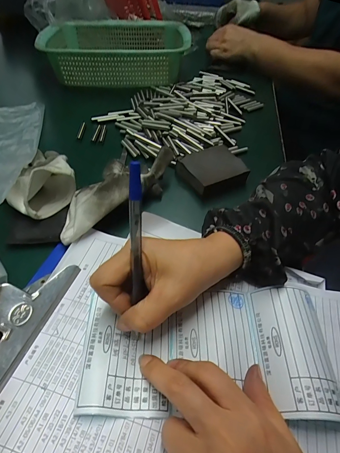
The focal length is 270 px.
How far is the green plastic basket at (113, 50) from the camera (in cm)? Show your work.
Edge pixels: (34, 46), (191, 46)
Actual size ≈ 32.6 cm
Size in the image = 191 − 34 = 157 px
Distance = focal length × actual size / size in the image = 270 × 32.6 / 157 = 56.1 cm
